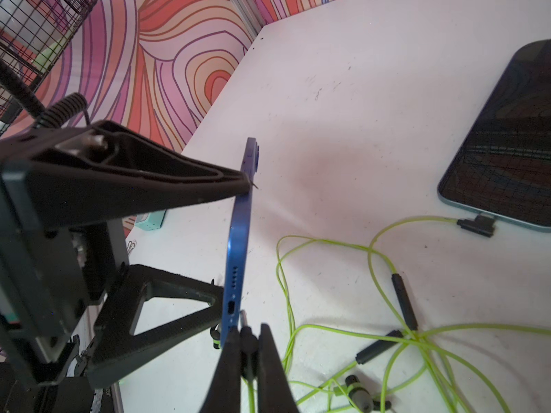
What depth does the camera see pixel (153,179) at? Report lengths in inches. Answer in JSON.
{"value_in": 3.4}
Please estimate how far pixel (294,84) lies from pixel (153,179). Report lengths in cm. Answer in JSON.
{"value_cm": 37.9}
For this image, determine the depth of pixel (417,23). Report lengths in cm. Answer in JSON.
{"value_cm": 31.3}
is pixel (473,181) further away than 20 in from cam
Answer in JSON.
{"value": false}
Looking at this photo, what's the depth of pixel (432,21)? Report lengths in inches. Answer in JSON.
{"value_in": 11.8}
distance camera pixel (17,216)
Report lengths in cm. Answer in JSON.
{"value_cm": 6.4}
